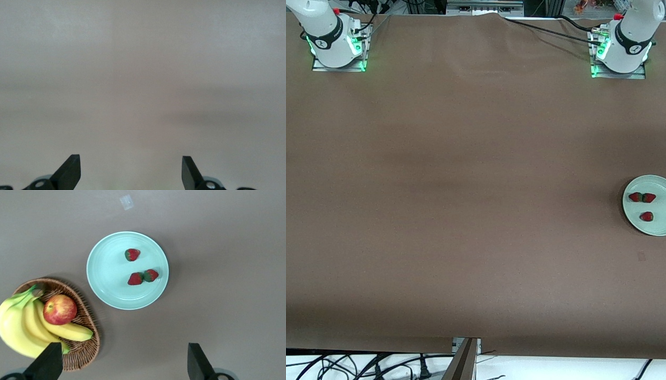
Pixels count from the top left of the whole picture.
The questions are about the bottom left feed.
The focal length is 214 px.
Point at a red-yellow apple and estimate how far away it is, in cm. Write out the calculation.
Location: (60, 309)
Edge pixels: (43, 309), (77, 309)
Size in pixels = 77 − 43 = 34 px
Real size ≈ 7.9 cm
Distance = focal length × real size ÷ size in pixels = 214 × 7.9 ÷ 34 = 49.7 cm
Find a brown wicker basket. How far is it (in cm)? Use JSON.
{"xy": [84, 352], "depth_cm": 59.3}
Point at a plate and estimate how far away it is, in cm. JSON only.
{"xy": [106, 275], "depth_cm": 53.8}
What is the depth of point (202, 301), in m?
0.548
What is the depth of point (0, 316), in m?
0.478
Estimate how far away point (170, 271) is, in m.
0.532
